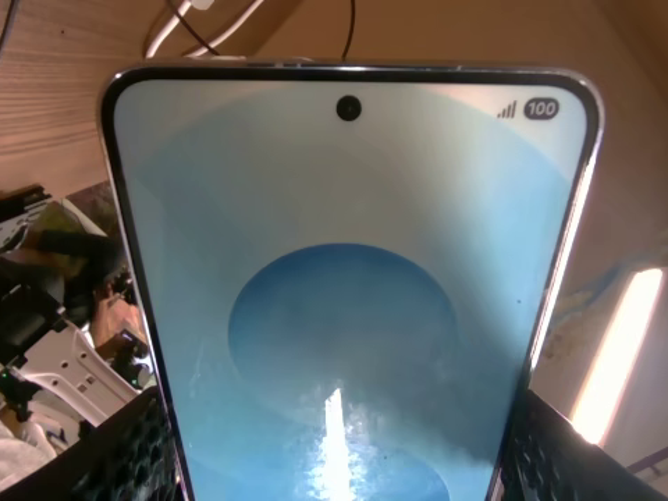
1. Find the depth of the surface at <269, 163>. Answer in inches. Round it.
approximately 3 in
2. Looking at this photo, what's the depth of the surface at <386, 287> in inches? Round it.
approximately 3 in
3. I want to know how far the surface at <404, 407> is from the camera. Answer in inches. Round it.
approximately 3 in
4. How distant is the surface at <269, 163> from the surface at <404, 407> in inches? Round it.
approximately 2 in
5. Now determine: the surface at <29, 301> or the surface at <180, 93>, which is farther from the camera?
the surface at <29, 301>
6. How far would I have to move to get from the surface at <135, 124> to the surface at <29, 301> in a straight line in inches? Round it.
approximately 20 in
